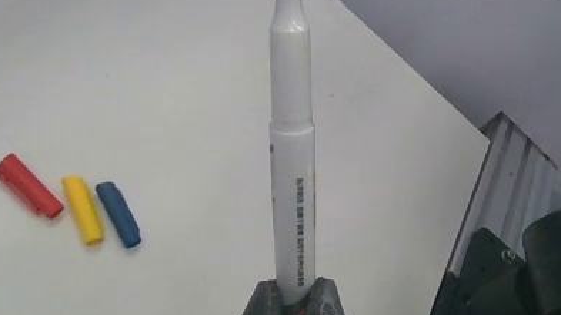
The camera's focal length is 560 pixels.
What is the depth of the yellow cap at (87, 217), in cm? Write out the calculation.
True size ≈ 4.3 cm
Endpoints: (72, 176), (96, 243)
Size in the image = √((96 - 72)² + (243 - 176)²) = 71 px
Depth = focal length × true size / size in the image = 560 × 4.3 / 71 = 33.9 cm
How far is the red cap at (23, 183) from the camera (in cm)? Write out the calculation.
True size ≈ 4.2 cm
Endpoints: (1, 161), (56, 216)
Size in the image = √((56 - 1)² + (216 - 161)²) = 78 px
Depth = focal length × true size / size in the image = 560 × 4.2 / 78 = 30.2 cm
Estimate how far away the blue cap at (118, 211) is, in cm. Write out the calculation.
True size ≈ 4.3 cm
Endpoints: (104, 183), (135, 245)
Size in the image = √((135 - 104)² + (245 - 183)²) = 69 px
Depth = focal length × true size / size in the image = 560 × 4.3 / 69 = 34.9 cm
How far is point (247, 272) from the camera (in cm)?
36.6
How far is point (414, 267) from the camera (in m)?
0.460
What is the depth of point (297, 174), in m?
0.119
